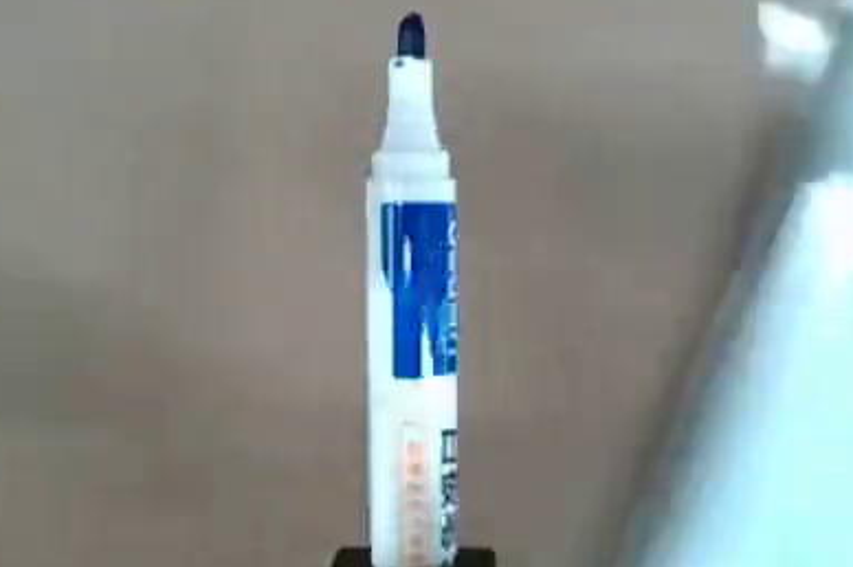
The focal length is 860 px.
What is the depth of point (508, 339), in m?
0.247
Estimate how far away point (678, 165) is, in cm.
23.7
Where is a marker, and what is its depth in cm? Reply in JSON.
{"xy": [412, 317], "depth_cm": 13.5}
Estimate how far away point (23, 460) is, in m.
0.237
